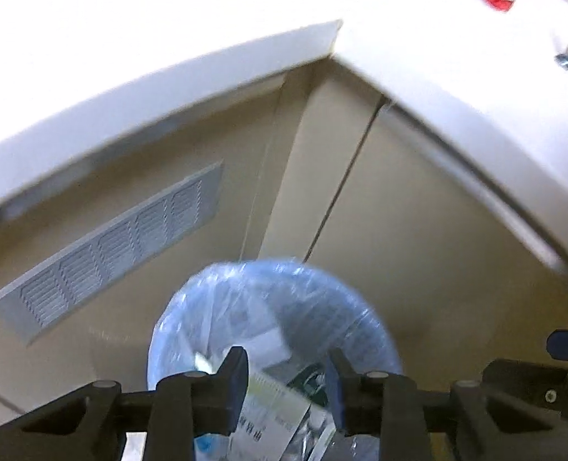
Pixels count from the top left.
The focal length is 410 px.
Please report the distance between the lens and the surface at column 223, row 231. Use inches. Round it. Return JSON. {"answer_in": 18}
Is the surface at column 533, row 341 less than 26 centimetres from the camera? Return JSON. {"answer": false}
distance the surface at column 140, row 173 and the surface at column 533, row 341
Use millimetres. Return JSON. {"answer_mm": 372}
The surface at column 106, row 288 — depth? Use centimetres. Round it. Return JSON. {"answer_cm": 36}
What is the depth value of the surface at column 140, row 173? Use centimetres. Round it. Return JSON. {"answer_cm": 29}
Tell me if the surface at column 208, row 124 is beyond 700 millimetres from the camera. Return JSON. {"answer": false}
